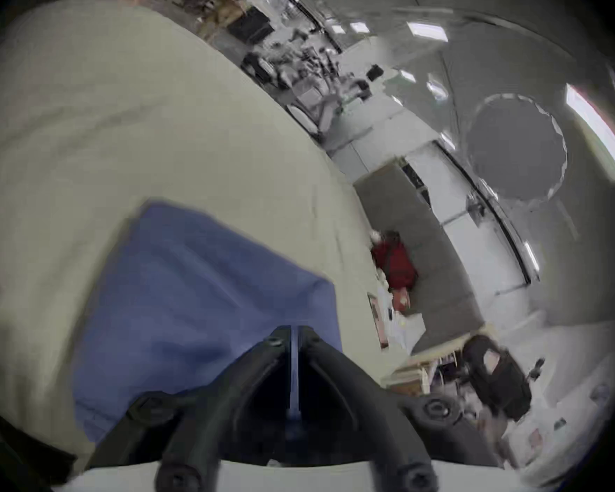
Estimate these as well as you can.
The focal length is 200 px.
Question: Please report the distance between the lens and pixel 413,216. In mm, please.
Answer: 958

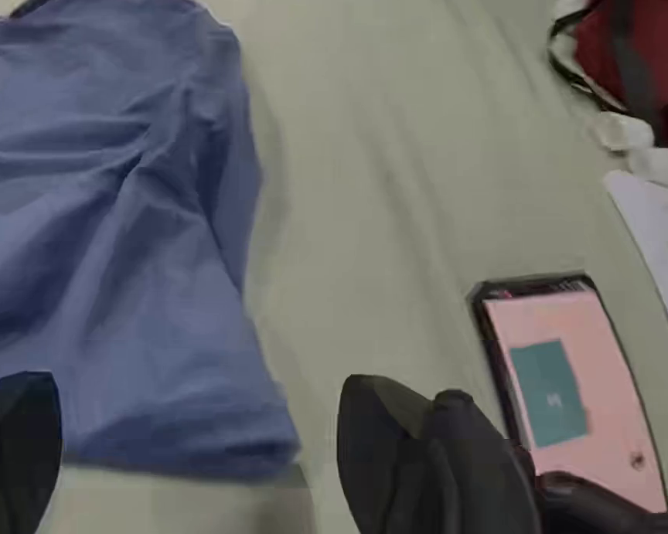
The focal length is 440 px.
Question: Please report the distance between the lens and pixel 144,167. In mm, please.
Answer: 171

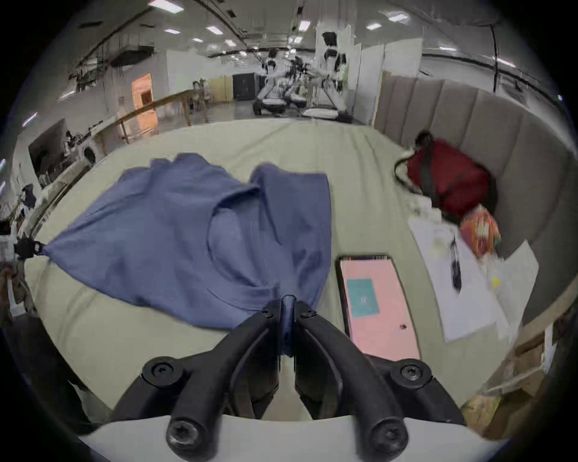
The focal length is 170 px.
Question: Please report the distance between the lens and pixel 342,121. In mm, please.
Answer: 1894

